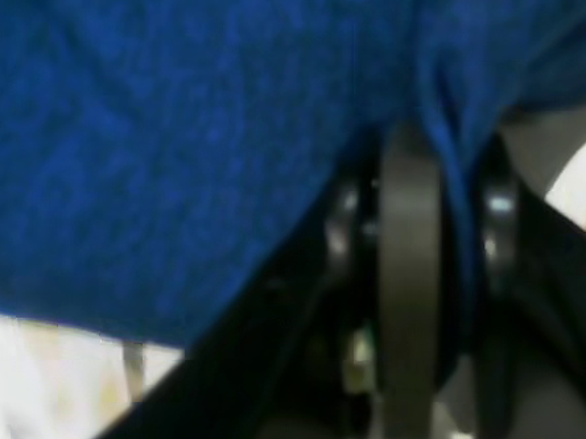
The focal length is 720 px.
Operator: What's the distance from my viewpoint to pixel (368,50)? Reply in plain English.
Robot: In camera coordinates, pixel (368,50) has a depth of 11.6 cm.
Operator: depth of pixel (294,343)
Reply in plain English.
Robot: Pixel (294,343) is at a depth of 7.8 cm.
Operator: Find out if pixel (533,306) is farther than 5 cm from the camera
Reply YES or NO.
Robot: YES
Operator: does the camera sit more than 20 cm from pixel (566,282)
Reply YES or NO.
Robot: NO
